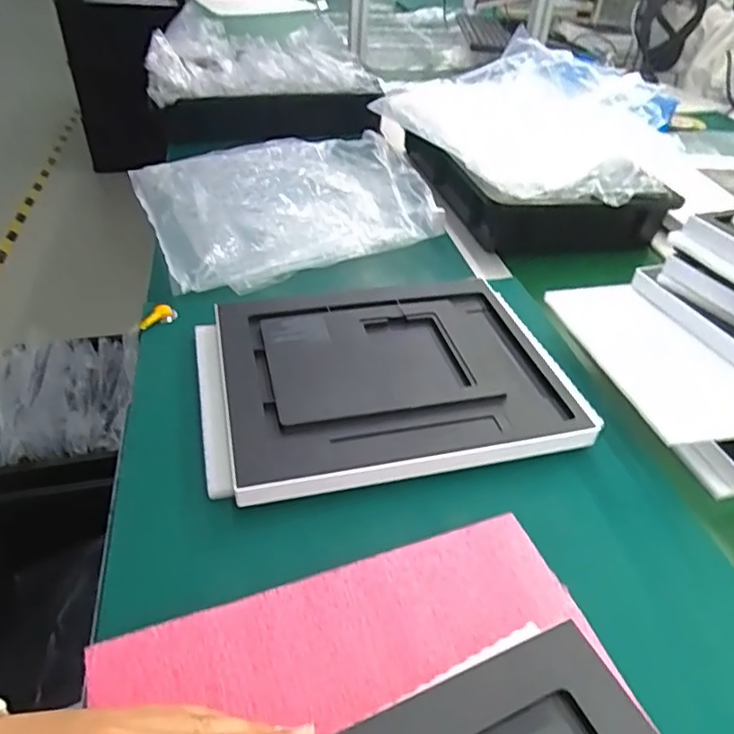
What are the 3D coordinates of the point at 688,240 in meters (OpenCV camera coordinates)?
(0.301, -0.119, 0.554)

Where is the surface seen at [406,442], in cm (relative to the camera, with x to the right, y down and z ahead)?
(3.3, 6.4, 49.7)

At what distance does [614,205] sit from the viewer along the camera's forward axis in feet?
2.40

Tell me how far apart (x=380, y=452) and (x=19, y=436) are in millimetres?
893

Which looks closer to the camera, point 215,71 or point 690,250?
point 690,250

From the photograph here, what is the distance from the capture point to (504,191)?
75.6 cm

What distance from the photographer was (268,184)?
0.86 m

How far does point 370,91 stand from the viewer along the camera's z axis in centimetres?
104.3

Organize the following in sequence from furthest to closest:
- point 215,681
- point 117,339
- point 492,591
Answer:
point 117,339, point 492,591, point 215,681

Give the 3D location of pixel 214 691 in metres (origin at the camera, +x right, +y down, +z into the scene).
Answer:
(-0.086, 0.183, 0.334)

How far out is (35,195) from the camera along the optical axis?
96.99 inches

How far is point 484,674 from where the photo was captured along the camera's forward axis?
12.22 inches

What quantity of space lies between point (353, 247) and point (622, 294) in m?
0.31

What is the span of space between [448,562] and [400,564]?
0.03 meters

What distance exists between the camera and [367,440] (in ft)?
1.60

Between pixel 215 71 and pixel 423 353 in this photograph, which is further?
pixel 215 71

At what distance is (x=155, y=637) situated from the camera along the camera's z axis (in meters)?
0.35

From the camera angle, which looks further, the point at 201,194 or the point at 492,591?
the point at 201,194

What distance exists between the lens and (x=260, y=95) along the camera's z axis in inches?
40.36

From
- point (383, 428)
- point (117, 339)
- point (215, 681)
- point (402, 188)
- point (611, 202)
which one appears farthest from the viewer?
point (117, 339)

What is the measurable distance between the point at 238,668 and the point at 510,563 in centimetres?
18.6

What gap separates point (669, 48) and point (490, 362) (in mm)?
1156

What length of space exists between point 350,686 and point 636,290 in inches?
18.32
